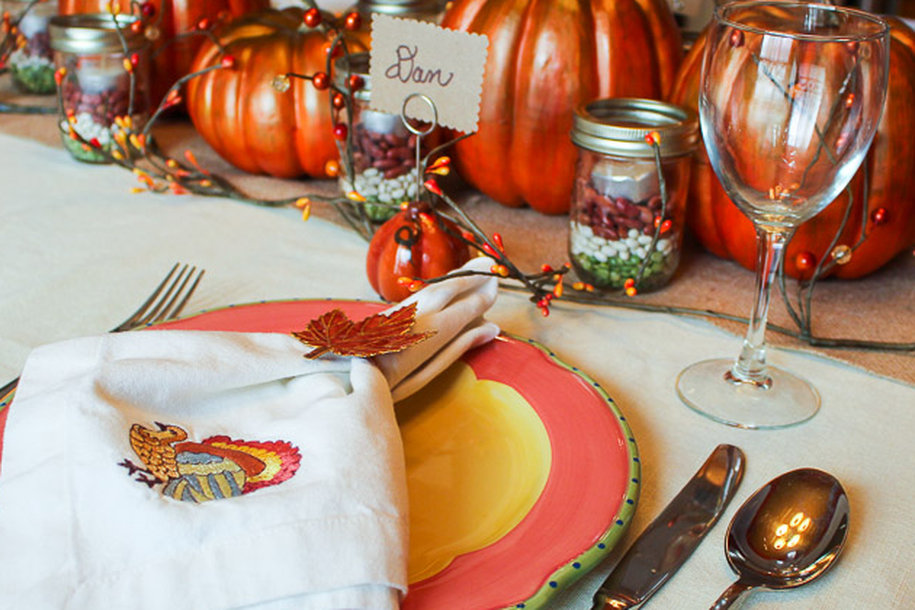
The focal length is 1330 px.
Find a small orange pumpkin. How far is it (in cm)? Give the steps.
Position in the image: (259, 100)
Endpoints: (257, 12), (278, 176)
Size in the image = √((278 − 257)² + (176 − 12)²) = 165 px
Physical size ≈ 11.2 cm
Depth = focal length × physical size / size in the image = 1330 × 11.2 / 165 = 90.3 cm
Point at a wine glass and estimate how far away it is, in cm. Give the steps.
Position in the image: (782, 164)
Endpoints: (741, 426), (805, 5)
Size in the image = √((805 − 741)² + (426 − 5)²) = 426 px
Physical size ≈ 18.3 cm
Depth = focal length × physical size / size in the image = 1330 × 18.3 / 426 = 57.1 cm
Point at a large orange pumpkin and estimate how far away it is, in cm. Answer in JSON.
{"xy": [872, 189], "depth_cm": 73.3}
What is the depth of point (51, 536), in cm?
45.1
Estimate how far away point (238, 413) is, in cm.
53.8
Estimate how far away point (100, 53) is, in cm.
89.4
